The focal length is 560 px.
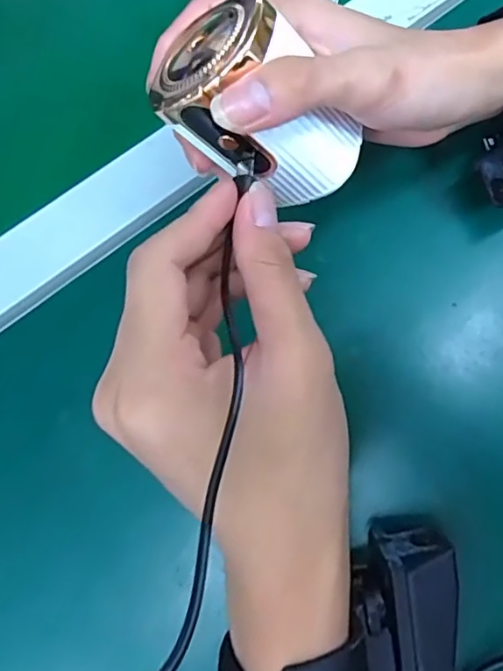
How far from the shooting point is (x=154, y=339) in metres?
0.17

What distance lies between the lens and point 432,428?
0.29m

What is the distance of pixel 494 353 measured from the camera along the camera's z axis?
0.28 metres

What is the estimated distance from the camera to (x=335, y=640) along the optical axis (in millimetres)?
201

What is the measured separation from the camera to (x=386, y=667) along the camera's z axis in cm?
22.5

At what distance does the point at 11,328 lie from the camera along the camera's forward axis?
314mm

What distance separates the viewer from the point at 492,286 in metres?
0.28

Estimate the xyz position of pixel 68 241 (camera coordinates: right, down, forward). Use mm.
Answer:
(-98, -56, 314)

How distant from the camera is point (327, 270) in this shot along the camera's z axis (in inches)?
11.63

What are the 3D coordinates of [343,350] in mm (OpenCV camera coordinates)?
(47, 3, 288)

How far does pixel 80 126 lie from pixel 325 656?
644mm

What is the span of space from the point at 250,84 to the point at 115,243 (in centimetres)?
16.1

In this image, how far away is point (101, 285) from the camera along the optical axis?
1.034 feet

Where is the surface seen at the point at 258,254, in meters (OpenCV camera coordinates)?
(0.003, -0.030, 0.192)
